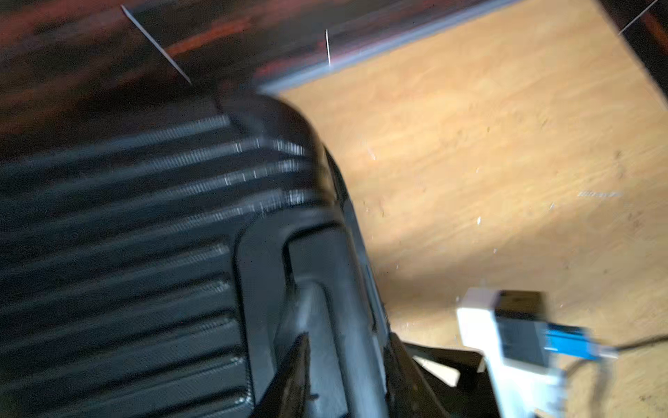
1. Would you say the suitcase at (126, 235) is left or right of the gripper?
left
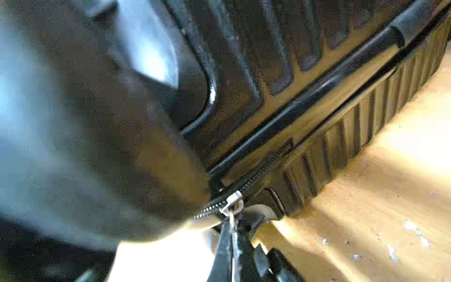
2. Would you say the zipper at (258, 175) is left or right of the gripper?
right
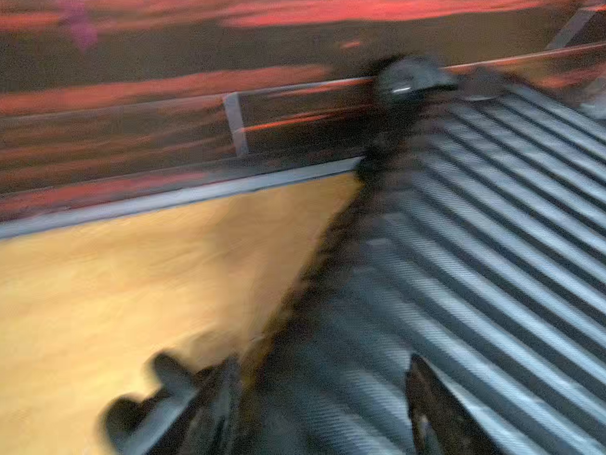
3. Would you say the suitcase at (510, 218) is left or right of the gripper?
right
